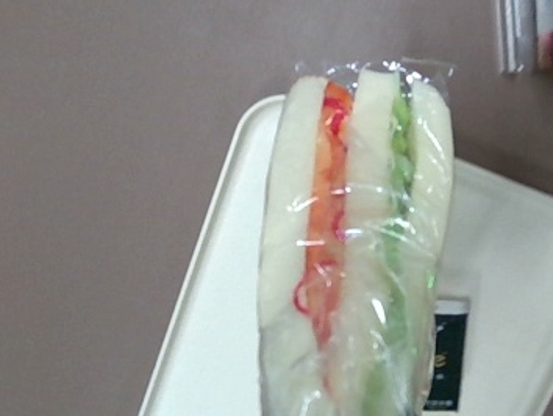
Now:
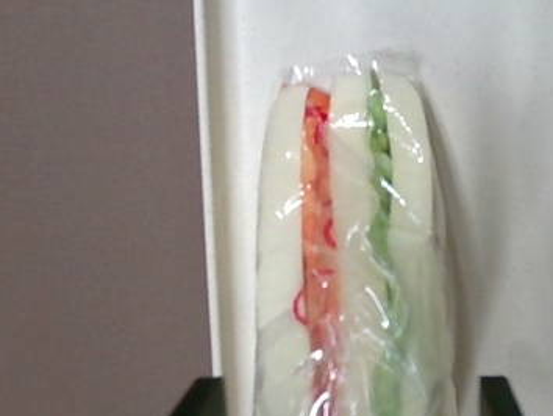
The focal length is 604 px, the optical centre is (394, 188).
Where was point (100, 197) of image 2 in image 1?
[124, 245]
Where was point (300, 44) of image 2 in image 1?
[260, 216]
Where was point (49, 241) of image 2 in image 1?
[83, 255]
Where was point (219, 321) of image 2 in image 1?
[169, 327]
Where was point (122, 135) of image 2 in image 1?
[149, 219]
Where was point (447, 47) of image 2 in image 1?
hidden
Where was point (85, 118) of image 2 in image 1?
[131, 203]
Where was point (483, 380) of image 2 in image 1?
on the gripper
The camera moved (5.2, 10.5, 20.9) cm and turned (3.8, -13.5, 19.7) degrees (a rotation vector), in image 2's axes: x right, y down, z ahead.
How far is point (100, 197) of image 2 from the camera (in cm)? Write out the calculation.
Match in image 1: (124, 245)
Lens distortion: small
Corrected for the turn = (124, 245) rotated by (-3.8, 13.5, -19.7) degrees = (315, 340)
Disparity in x = 315 - 100 = 215 px
Pixels from centre = 315 - 394 = -79 px
Depth = (focal length · move right - pixels from centre · move ahead) / disparity = (604 · 5.2 - (-79) · 20.9) / 215 = (3140.8 - (-1651.1)) / 215 = 4791.9 / 215 = 22.3 cm
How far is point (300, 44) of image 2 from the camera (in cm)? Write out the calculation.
Match in image 1: (260, 216)
Lens distortion: small
Corrected for the turn = (260, 216) rotated by (-3.8, 13.5, -19.7) degrees = (425, 274)
Disparity in y = 274 - 44 = 230 px
Pixels from centre = 274 - 188 = 86 px
Depth = (focal length · move down - pixels from centre · move ahead) / disparity = (604 · 10.5 - 86 · 20.9) / 230 = (6342 - 1797.4) / 230 = 4544.6 / 230 = 19.8 cm
